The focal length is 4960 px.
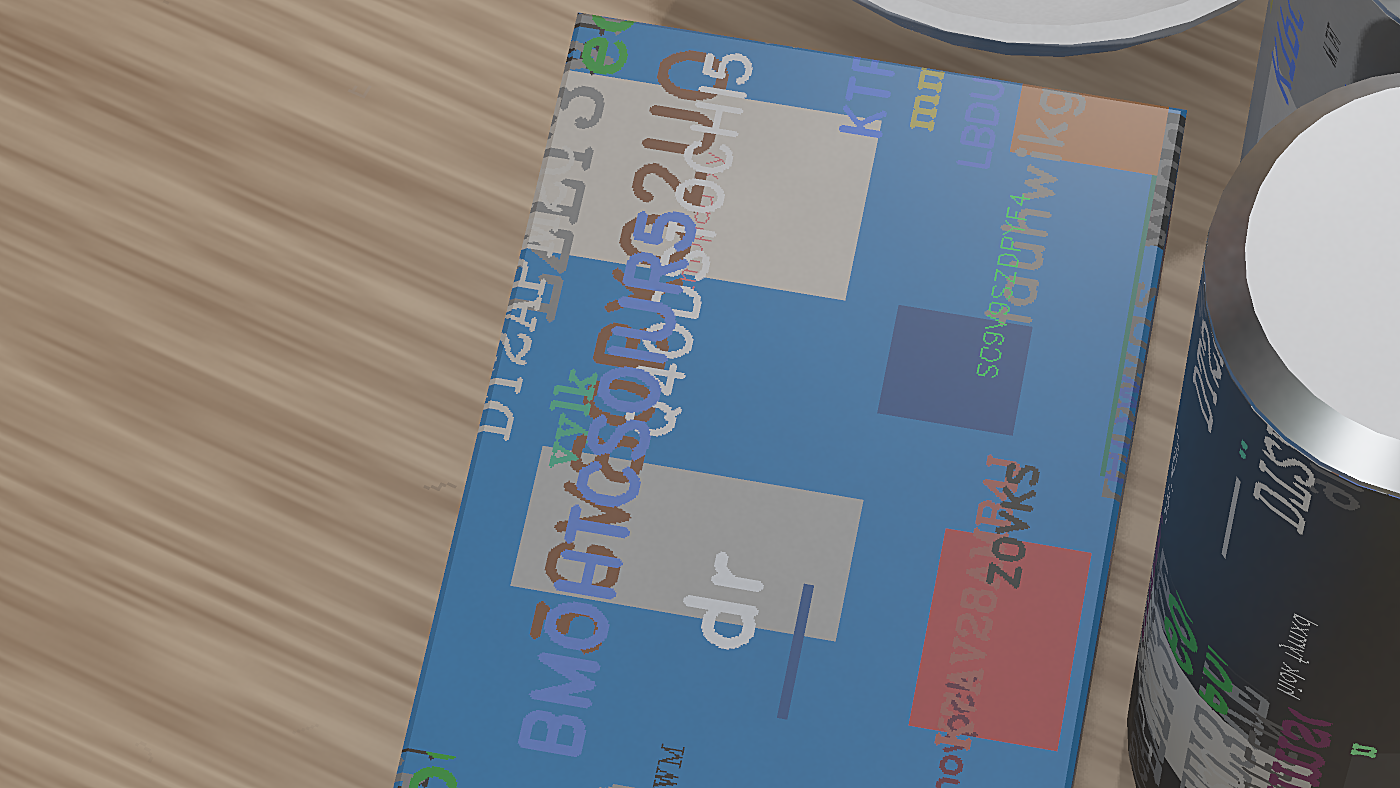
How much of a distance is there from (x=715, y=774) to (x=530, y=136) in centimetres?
12.1

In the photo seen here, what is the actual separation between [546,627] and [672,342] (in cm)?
4.3

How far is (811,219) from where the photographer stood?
25.49 inches

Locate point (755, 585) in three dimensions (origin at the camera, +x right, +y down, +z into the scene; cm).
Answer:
(0.7, 2.4, 62.4)

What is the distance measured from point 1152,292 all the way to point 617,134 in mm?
73

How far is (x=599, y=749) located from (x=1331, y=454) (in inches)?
4.87

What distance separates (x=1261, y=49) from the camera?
2.046ft

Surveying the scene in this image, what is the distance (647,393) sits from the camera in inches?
25.04

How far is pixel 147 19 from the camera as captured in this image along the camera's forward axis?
70.6 centimetres

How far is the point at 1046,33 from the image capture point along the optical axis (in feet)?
2.192

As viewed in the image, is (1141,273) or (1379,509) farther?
(1141,273)

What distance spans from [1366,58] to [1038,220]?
0.078 m

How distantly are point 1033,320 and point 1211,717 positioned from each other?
66mm

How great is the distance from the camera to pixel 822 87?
0.656m

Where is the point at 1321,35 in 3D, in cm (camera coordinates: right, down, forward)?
(7.3, -4.2, 58.7)

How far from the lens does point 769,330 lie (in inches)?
25.20

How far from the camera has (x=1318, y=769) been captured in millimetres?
593

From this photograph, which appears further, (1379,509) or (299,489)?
(299,489)

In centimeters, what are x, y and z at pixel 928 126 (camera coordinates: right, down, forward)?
(3.0, -3.5, 65.4)

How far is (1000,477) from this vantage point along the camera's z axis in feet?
2.067
